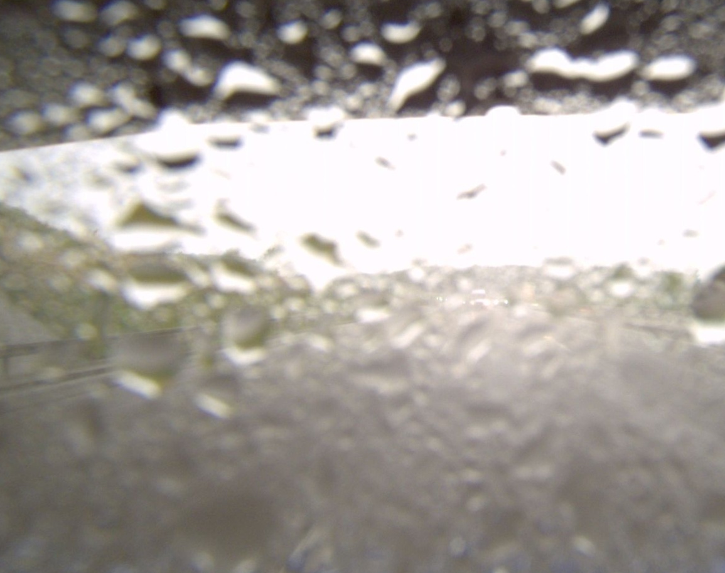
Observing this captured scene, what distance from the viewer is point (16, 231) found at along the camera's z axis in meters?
26.9

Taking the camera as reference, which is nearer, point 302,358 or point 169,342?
point 302,358

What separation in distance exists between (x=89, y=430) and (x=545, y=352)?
435 inches

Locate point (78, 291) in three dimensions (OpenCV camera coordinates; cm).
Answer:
(-1050, 25, 2522)

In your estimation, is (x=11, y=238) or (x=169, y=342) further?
(x=11, y=238)

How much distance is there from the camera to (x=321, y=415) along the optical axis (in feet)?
28.3

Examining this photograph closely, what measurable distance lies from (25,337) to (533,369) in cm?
1603

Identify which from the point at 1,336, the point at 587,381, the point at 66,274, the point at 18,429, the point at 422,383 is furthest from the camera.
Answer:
the point at 66,274

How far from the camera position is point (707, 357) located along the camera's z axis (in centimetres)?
1243

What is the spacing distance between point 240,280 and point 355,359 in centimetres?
2855

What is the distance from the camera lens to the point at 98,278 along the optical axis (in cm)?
2697

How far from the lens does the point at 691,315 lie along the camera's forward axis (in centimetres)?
1796

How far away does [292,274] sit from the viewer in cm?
5990

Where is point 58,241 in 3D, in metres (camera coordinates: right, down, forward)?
(-13.17, -1.98, 29.77)

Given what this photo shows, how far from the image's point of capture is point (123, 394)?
1218cm

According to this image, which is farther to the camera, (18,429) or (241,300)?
(241,300)

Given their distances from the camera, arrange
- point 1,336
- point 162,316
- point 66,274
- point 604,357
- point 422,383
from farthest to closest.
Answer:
point 162,316, point 66,274, point 1,336, point 604,357, point 422,383

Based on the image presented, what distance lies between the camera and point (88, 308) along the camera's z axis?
80.5ft

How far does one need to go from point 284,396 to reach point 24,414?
13.2 feet

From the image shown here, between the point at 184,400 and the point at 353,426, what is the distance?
432 cm

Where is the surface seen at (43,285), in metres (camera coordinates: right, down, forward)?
(-11.02, 0.01, 23.84)

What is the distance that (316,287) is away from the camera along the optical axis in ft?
197

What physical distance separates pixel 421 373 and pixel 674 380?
17.0 feet
